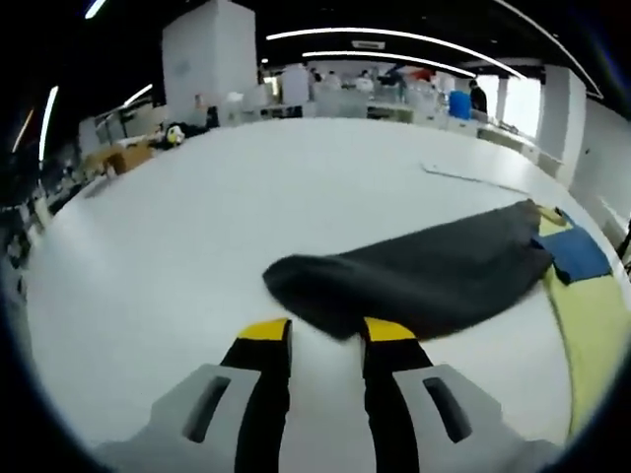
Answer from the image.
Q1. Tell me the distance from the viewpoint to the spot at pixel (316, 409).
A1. 84 mm

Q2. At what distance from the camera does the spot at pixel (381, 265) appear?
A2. 163 mm

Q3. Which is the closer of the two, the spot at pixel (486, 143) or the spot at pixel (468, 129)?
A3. The spot at pixel (486, 143)

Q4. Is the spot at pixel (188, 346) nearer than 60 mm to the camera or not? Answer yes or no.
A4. No

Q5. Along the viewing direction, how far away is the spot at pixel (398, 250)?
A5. 177 mm

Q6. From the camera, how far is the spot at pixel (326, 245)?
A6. 190 mm

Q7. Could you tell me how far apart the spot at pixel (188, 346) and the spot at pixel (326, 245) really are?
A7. 145 mm

